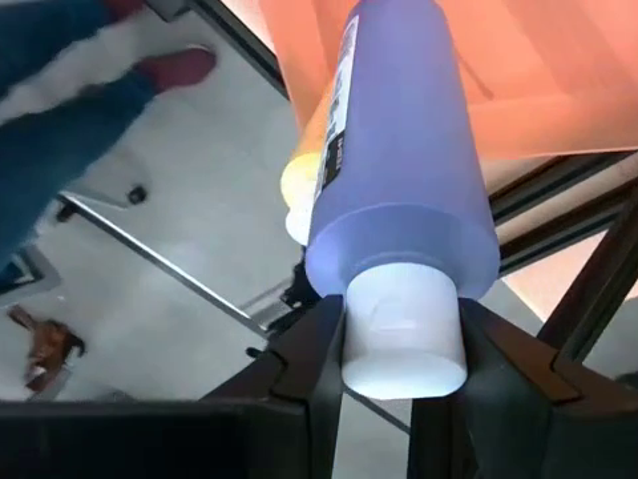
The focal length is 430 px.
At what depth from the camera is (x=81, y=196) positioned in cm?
157.8

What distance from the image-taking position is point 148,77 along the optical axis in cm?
119.9

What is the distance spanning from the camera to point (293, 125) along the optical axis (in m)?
1.27

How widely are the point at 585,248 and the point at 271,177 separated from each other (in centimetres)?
114.2

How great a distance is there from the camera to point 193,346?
2243 millimetres

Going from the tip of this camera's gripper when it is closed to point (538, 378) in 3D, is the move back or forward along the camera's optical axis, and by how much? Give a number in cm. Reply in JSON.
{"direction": "back", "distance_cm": 4.6}

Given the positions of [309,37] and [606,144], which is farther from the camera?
[309,37]

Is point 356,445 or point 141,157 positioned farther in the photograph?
point 356,445

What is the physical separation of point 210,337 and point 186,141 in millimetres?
1082

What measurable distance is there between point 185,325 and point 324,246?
2.15 metres

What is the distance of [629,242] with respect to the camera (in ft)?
0.75

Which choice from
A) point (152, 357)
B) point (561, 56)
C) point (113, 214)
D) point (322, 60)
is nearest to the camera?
point (561, 56)

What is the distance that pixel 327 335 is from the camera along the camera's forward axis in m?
0.08

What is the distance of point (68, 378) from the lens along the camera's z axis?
2.63 metres

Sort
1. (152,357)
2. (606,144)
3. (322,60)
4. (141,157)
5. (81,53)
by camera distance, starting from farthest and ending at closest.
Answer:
1. (152,357)
2. (141,157)
3. (81,53)
4. (322,60)
5. (606,144)

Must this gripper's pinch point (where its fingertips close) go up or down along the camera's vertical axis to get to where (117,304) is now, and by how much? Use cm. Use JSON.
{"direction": "down", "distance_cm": 28.4}

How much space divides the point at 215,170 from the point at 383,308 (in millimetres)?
1429

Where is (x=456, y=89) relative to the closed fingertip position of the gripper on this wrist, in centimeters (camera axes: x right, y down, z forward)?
(2.6, -7.1, 3.7)

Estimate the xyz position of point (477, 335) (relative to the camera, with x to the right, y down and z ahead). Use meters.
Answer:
(0.030, 0.018, 0.080)

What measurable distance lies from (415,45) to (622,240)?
0.17 meters

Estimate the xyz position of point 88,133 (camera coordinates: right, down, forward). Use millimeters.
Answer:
(-492, -226, 977)

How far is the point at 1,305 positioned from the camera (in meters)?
1.19

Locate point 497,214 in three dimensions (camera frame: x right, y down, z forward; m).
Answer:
(0.151, -0.021, 0.353)

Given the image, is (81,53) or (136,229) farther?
(136,229)

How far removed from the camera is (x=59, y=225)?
71.84 inches

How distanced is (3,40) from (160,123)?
514 millimetres

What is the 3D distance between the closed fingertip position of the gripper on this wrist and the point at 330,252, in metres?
0.02
